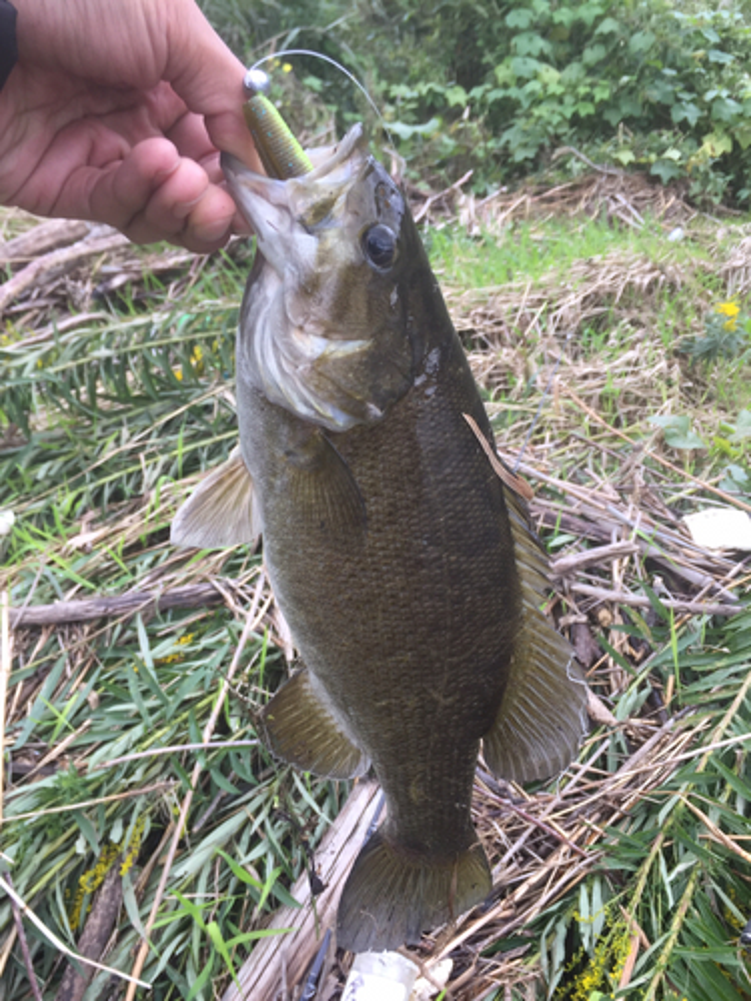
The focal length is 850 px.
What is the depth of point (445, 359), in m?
0.364
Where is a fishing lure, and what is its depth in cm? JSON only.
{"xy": [271, 133], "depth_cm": 35.2}
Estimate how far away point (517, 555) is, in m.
0.385
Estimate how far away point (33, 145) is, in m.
0.498
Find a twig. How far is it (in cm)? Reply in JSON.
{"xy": [115, 605], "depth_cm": 56.1}
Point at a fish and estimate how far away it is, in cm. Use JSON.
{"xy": [383, 541], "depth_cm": 36.1}
